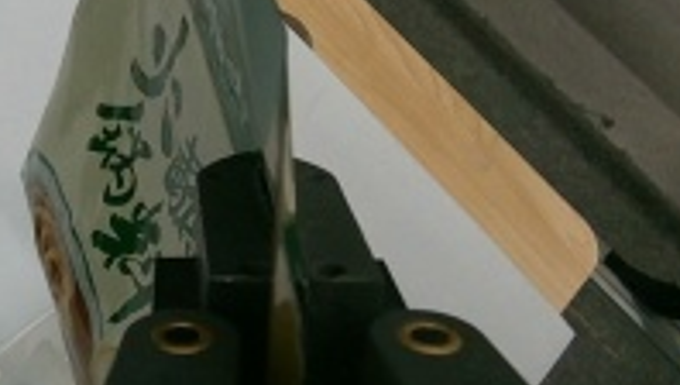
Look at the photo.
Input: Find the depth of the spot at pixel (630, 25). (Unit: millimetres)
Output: 1754 mm from the camera.
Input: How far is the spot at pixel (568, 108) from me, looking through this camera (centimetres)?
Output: Estimated at 155.2 cm.
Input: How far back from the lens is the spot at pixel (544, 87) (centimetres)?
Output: 155.0 cm or so.
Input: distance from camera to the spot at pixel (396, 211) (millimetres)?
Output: About 455 mm.
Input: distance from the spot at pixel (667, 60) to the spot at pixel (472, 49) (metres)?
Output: It's about 0.503 m.
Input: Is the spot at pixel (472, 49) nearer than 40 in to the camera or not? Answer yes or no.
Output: no
